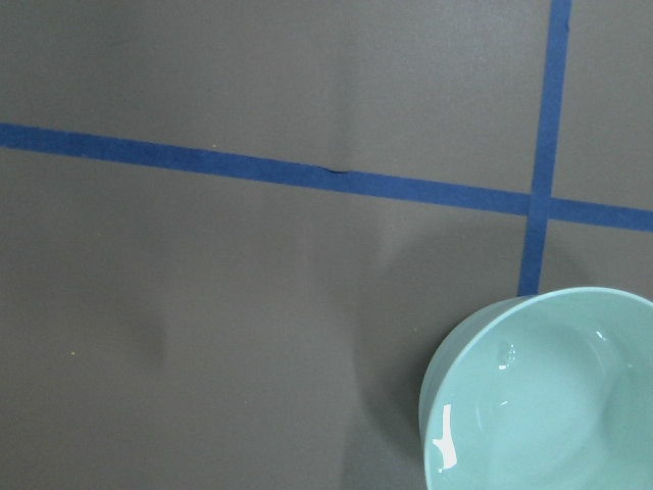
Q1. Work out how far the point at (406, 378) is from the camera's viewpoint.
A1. 21 cm

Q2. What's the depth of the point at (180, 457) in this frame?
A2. 21 cm

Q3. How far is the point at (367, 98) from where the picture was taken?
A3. 21 cm

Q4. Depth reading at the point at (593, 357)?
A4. 21 cm

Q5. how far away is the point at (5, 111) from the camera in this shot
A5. 19 cm

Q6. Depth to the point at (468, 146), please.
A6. 21 cm

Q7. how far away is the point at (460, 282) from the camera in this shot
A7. 21 cm

